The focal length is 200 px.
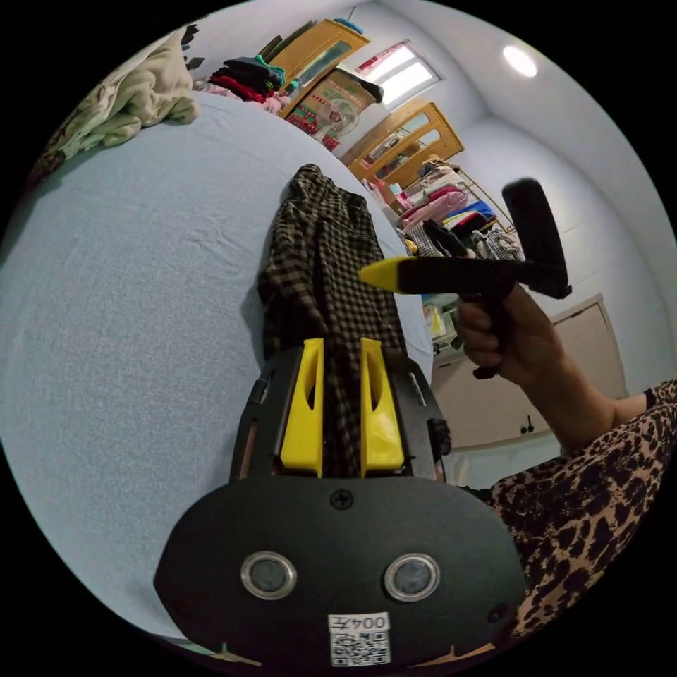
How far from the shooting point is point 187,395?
0.144 meters

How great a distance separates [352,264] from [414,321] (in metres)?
0.256

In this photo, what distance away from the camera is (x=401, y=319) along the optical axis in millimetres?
481

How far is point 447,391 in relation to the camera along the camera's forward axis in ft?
7.304

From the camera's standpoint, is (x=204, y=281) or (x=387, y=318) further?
(x=387, y=318)

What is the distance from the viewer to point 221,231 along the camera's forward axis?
215mm

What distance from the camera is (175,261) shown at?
165mm

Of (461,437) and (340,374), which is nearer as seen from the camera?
(340,374)

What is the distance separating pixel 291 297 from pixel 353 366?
0.121 meters

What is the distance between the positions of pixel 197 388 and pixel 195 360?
1.06 inches

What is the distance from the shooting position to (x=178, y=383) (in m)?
0.141

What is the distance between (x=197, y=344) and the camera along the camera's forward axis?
165mm

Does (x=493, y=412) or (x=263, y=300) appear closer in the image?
(x=263, y=300)

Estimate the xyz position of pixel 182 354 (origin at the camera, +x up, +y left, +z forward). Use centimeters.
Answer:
(-0.8, 14.7, 15.1)

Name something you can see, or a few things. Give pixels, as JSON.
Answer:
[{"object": "pale blue bed sheet", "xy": [126, 296]}]

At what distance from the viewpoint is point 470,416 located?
6.415 feet

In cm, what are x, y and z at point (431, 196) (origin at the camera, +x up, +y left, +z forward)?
(184.3, -113.2, 190.5)

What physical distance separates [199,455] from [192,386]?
0.062m
